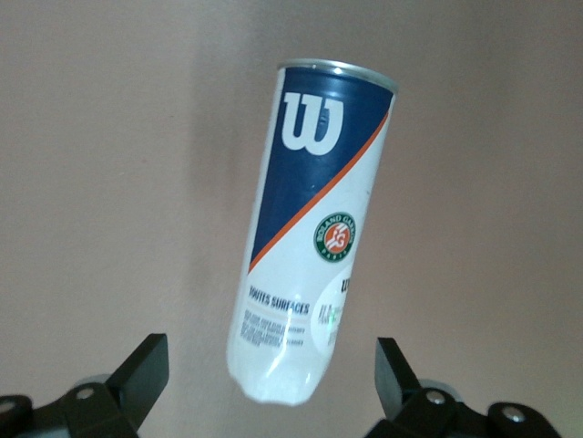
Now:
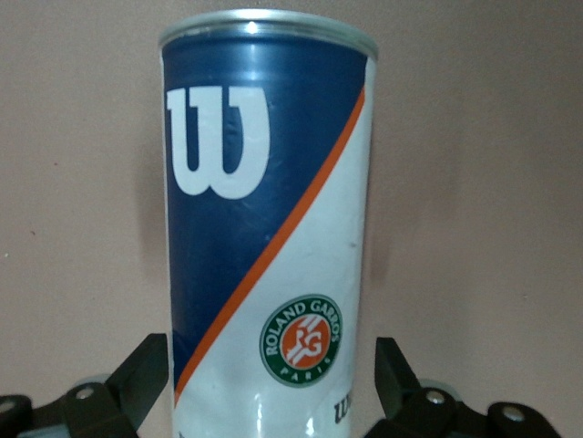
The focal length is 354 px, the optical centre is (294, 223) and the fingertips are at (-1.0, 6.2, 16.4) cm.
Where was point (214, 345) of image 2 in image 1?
[289, 231]
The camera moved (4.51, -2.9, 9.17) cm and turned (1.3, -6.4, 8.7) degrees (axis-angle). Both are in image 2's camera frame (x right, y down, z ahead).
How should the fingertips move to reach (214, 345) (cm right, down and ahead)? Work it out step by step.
In image 1: (289, 231)
Lens distortion: small
Corrected for the turn = (289, 231) rotated by (-1.3, 6.4, -8.7) degrees = (330, 237)
Disparity in x = 330 - 214 = 116 px
Pixels from centre = 330 - 294 = 36 px
Depth = (focal length * move right - pixels from centre * move ahead) / disparity = (354 * 4.51 - 36 * 9.17) / 116 = (1596.54 - 330.12) / 116 = 1266.42 / 116 = 10.9 cm
Right of the camera = (x - centre x) * depth / focal length = (214 - 294) * 10.9 / 354 = -2.5 cm
Down from the camera = (y - centre y) * depth / focal length = (345 - 223) * 10.9 / 354 = 3.8 cm
From the fingertips = (right, down, depth) - fingertips = (-2.5, 3.8, 10.9) - (-1.0, 6.2, 16.4) = (-1.5, -2.4, -5.5) cm
Between the fingers? no
